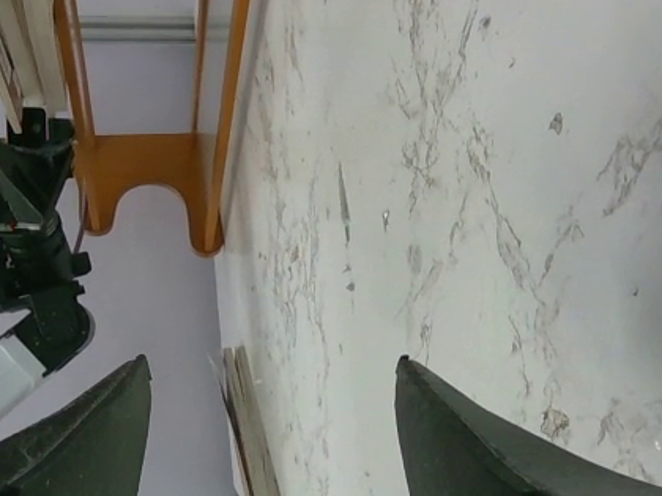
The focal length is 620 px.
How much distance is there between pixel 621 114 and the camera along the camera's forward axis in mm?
148

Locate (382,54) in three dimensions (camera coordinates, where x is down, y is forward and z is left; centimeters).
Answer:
(-8.4, 27.5, -2.2)

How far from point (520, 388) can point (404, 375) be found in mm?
66

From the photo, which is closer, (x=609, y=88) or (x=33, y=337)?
(x=609, y=88)

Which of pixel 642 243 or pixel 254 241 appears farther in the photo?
pixel 254 241

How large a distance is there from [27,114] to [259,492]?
39.0 cm

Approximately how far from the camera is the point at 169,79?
933 millimetres

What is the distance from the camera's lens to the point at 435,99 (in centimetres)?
23.0

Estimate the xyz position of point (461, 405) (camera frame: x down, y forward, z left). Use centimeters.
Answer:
(2.8, 11.0, -2.3)

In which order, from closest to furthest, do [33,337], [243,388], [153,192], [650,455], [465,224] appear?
[650,455], [465,224], [33,337], [243,388], [153,192]

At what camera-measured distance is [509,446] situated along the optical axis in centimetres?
9.1

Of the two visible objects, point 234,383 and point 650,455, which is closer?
point 650,455

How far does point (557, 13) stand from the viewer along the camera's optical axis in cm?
16.7

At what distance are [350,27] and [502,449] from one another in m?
0.258

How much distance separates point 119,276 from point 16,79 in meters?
0.452

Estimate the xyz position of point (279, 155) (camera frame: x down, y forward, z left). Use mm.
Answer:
(-69, 465, 39)

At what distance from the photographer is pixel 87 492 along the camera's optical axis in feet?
0.308

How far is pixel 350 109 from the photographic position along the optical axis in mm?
315

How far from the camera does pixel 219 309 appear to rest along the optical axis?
870mm

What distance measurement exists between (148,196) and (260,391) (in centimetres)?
42.9

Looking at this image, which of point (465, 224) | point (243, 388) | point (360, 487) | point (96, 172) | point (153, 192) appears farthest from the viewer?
point (153, 192)

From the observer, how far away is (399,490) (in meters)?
0.283
